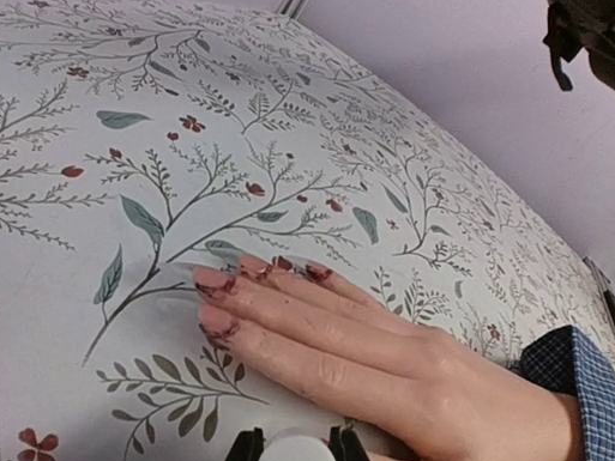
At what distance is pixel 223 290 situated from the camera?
12.9 cm

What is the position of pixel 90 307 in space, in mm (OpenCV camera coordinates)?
(-71, 25, 120)

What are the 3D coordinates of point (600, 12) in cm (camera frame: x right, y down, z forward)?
(12.5, -9.3, 12.6)

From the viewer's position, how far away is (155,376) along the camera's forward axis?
4.58 inches

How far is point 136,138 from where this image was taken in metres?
0.195

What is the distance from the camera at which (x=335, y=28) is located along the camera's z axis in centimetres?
70.2

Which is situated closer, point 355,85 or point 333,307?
point 333,307

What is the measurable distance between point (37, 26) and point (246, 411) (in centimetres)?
28.7

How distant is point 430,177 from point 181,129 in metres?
0.266

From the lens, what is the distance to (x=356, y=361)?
0.137m

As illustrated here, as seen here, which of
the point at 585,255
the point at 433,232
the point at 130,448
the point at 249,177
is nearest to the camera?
the point at 130,448

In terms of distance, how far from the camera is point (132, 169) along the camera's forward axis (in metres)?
0.178

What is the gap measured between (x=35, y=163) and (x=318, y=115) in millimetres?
252

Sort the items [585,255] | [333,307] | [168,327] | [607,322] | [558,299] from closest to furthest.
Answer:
[168,327], [333,307], [558,299], [607,322], [585,255]

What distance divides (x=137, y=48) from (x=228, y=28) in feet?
0.604

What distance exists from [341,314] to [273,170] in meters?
0.118

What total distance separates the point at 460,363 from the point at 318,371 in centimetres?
6.5

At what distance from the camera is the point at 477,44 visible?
1.991ft

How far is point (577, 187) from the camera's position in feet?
2.017

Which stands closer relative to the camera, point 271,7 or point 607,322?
point 607,322

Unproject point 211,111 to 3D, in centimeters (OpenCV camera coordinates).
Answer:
(-6.3, -7.9, 25.7)

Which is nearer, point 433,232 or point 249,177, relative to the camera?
point 249,177

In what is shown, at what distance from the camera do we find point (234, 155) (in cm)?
23.3
